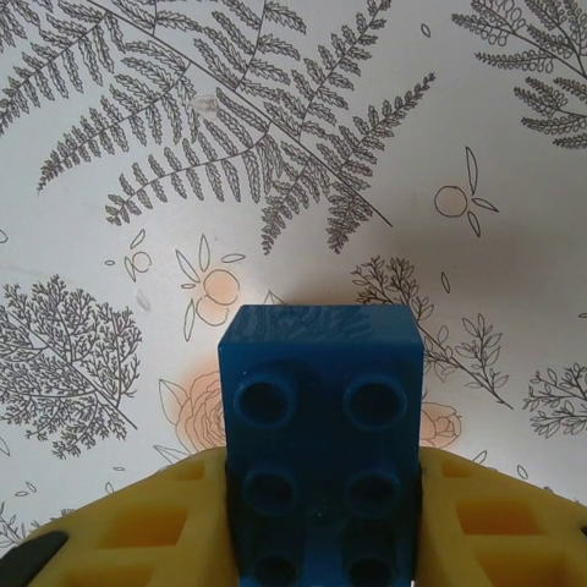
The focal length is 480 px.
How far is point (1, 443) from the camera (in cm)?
16.4
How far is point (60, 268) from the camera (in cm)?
14.1
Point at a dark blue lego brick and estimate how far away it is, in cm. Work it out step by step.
Location: (322, 379)
Edges: (228, 446), (417, 446)
Apparent span = 417 - 228 = 189 px
Actual span ≈ 3.2 cm
Distance = focal length * actual span / apparent span = 480 * 3.2 / 189 = 8.1 cm
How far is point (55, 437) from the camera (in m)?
0.160
